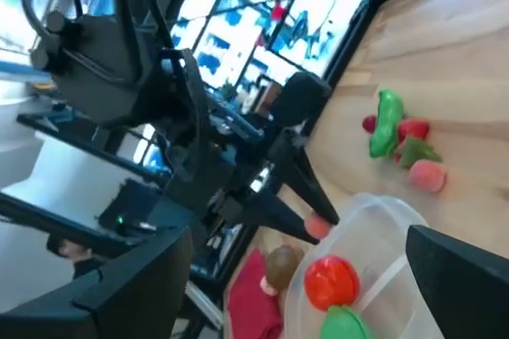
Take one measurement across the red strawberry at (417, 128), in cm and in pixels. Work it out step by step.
Real size ≈ 3.3 cm
Edge pixels: (398, 130), (430, 127)
Size in the image = √((430 - 398)² + (130 - 127)²) = 32 px
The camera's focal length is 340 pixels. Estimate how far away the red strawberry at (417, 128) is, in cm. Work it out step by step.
Distance = focal length · real size / size in the image = 340 · 3.3 / 32 = 35.1 cm
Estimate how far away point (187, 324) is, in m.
0.863
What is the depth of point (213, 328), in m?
0.744
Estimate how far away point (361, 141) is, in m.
0.491
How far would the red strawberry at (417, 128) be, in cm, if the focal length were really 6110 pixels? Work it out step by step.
Distance = focal length · real size / size in the image = 6110 · 3.3 / 32 = 630.1 cm
